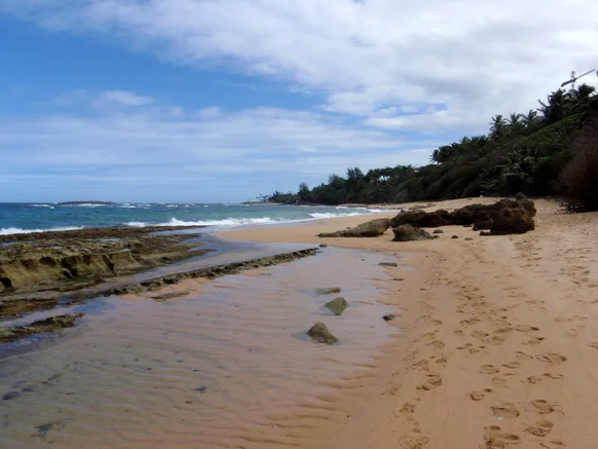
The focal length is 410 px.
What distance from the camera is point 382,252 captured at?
13.2 meters

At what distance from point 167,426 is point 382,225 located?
51.0 ft

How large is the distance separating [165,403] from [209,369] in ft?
2.50

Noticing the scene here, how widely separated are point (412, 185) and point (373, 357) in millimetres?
63297

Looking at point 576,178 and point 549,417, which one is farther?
point 576,178

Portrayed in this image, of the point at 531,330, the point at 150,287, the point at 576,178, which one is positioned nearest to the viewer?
the point at 531,330

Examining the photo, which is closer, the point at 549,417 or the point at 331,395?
the point at 549,417

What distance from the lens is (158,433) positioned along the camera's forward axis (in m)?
3.23

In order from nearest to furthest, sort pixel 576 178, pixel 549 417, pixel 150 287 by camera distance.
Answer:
pixel 549 417, pixel 150 287, pixel 576 178

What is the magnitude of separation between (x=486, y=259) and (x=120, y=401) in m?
8.21

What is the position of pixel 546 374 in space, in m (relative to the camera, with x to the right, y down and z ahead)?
(2.11, 1.28, 3.51)

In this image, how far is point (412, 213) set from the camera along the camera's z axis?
19.1 meters

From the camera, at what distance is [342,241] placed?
1639 cm

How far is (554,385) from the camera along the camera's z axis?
3.30m

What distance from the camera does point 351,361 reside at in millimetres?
4486

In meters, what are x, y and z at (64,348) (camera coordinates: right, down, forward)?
(-2.96, 1.57, 5.23)

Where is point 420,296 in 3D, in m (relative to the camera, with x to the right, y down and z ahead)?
(2.09, 1.24, 7.08)

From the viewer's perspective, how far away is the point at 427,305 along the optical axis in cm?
640

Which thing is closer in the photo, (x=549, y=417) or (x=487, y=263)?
(x=549, y=417)

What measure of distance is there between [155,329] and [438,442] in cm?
435

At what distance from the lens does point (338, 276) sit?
30.7 ft

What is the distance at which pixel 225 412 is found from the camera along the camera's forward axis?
350cm

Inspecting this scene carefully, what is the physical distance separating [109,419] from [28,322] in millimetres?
4226
